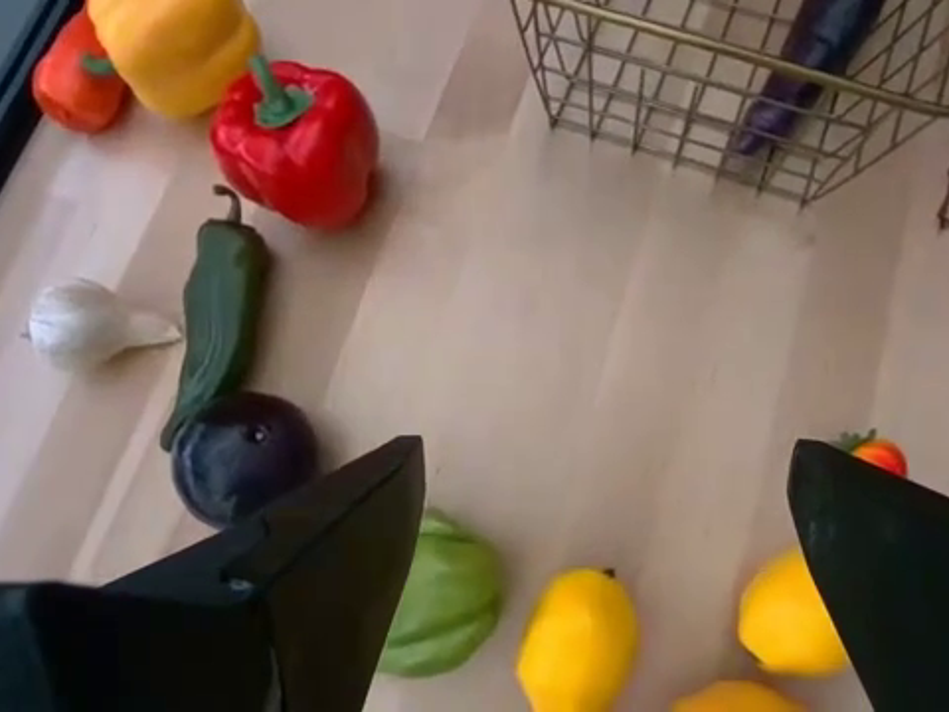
Query: If the gripper swept sideways toward the green stem at pixel (285, 101), which of its sides, left or right, would the gripper reach last, as seen from the camera? Return JSON.
Result: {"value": "left"}
Query: Coming at the green stem at pixel (285, 101) from the side nearest the gripper: is that from the left or right in the image? Return JSON.
Result: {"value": "right"}
Query: If the robot was trying to centre the purple eggplant at pixel (813, 42), did its aim overshoot to the left? Return JSON.
Result: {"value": "yes"}
Query: If the photo were rotated 90 degrees clockwise, would the purple eggplant at pixel (813, 42) appear below or above the orange-yellow pepper at pixel (180, 42)? Return JSON.
Result: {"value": "below"}
